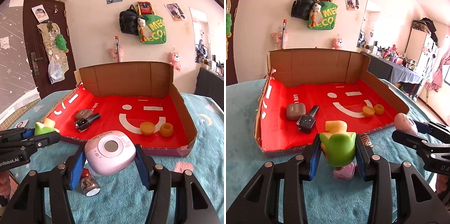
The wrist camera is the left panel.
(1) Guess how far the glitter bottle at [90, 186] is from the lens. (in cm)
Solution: Its depth is about 13.4 centimeters.
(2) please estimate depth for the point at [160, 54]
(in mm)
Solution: It's about 1093 millimeters away.
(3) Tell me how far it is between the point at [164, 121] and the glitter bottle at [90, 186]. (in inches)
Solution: About 9.5 inches apart.
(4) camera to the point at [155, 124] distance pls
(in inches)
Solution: That's 10.3 inches.
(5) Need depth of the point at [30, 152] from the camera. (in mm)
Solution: Somewhere near 90 millimeters.
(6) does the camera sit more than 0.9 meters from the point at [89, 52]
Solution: yes
